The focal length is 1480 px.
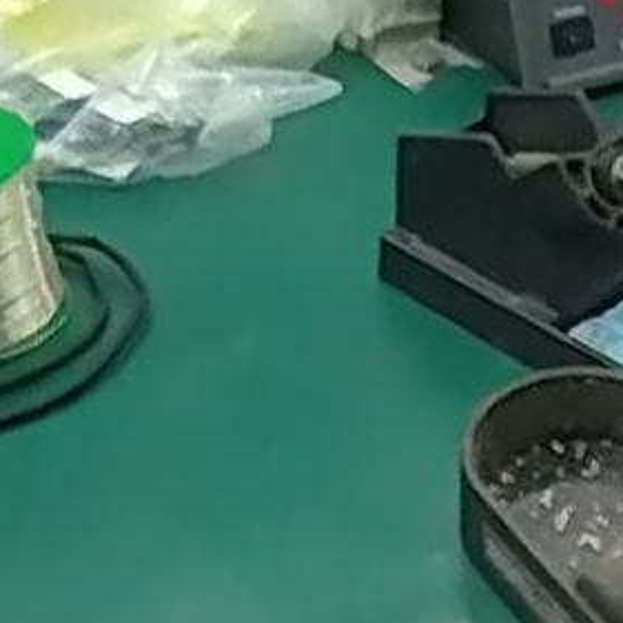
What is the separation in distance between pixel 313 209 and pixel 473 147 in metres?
0.136

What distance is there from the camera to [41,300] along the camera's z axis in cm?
56.9

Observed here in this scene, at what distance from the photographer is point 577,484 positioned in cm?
45.9

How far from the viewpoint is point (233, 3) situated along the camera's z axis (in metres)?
0.716

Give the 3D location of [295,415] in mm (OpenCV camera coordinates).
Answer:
(-5, 34, 500)

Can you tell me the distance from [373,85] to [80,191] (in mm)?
155

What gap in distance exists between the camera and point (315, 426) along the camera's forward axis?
0.497 m

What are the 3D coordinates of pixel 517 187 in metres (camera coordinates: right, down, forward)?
(0.069, -0.041, 0.492)

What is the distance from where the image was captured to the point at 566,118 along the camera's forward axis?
0.517 m

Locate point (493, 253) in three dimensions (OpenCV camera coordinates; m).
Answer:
(0.064, -0.020, 0.520)

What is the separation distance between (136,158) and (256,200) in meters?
0.059

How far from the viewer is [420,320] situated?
1.806 feet

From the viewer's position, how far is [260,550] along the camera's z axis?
1.484ft

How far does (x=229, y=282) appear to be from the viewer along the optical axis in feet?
1.894

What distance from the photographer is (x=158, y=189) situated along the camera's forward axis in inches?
24.98

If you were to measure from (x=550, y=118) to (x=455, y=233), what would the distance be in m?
0.054

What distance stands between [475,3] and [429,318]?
0.217 metres

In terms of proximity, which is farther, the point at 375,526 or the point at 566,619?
the point at 375,526

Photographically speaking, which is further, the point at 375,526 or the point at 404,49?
the point at 404,49

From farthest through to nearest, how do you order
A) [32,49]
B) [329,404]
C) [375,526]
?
[32,49] → [329,404] → [375,526]

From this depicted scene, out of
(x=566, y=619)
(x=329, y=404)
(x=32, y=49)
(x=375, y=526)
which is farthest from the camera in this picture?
(x=32, y=49)

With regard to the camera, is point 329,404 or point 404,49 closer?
point 329,404

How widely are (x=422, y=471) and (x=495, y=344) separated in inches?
2.67
